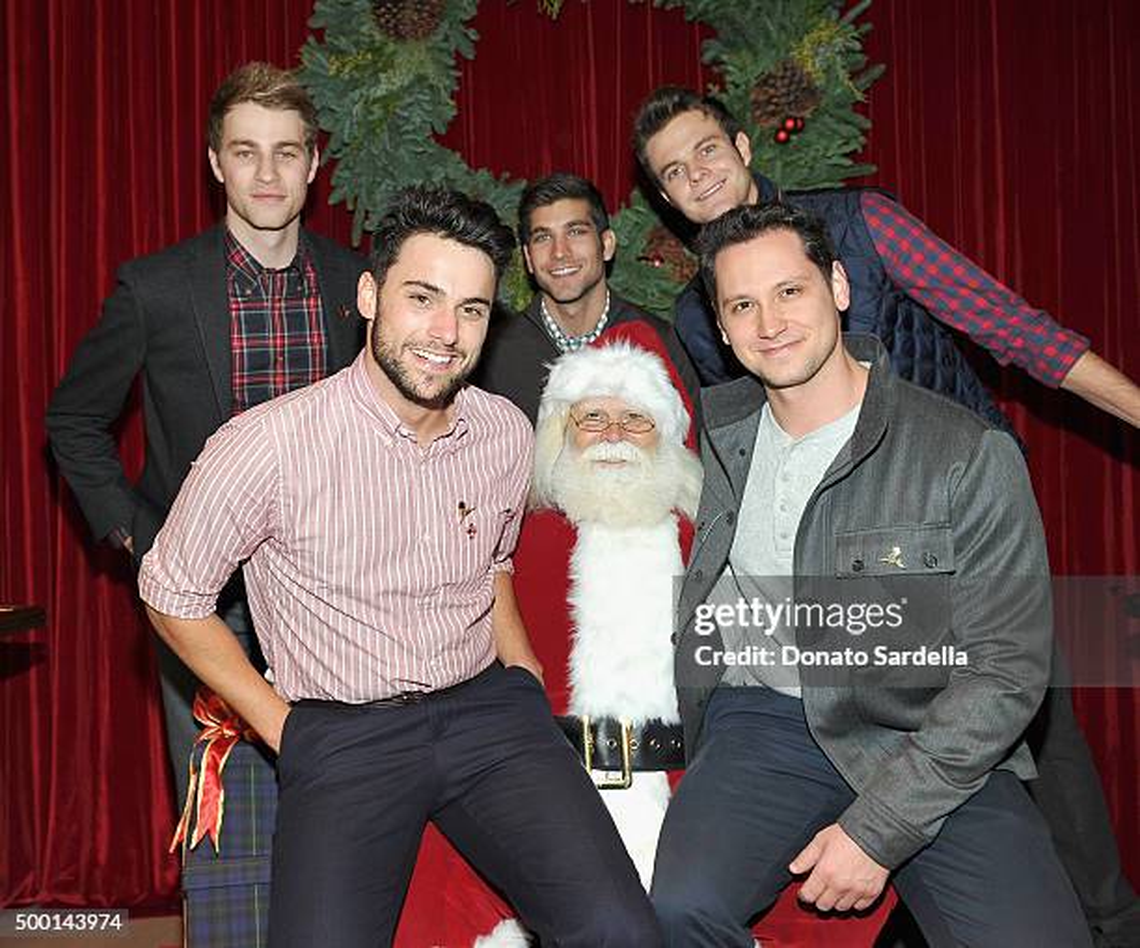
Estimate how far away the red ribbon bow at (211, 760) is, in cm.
259.6
